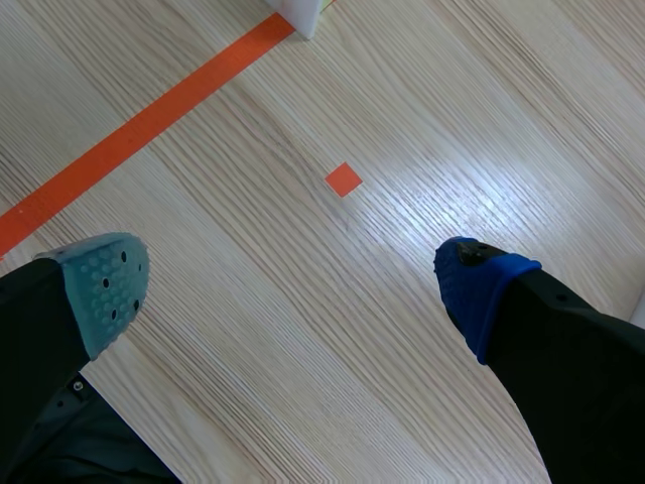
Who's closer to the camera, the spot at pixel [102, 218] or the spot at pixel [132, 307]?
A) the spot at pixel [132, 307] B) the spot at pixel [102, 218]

A

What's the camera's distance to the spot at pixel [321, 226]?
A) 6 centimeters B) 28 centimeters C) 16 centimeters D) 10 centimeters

B

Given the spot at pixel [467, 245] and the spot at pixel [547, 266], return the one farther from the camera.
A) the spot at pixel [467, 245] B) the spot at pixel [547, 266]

B

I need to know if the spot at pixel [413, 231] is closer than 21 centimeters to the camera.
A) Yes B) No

B

